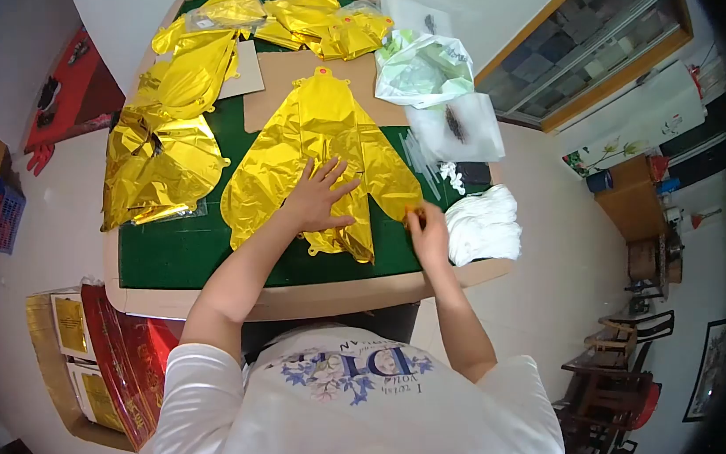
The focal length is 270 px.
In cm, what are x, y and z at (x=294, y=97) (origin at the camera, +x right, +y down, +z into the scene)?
(-14.4, -27.8, 52.1)

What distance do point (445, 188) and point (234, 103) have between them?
0.497 metres

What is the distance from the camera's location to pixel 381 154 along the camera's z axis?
564mm

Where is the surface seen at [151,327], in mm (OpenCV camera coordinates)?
(-609, 305, 567)

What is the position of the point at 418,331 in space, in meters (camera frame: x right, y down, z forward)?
(0.153, 0.280, 0.680)

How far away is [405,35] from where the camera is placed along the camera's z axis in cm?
56.1

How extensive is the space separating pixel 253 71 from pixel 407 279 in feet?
1.776

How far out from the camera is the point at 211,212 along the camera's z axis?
42.9cm

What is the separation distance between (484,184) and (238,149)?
579mm

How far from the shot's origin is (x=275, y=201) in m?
0.473

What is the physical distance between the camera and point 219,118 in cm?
46.6

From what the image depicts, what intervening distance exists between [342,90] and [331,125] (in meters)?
0.103

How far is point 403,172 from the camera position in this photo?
1.869ft

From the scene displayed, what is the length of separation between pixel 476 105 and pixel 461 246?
42.0 centimetres

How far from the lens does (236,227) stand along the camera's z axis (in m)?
0.443

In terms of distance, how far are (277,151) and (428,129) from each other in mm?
352

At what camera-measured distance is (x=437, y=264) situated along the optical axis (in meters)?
0.455

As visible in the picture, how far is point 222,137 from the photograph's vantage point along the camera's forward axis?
46.0 cm
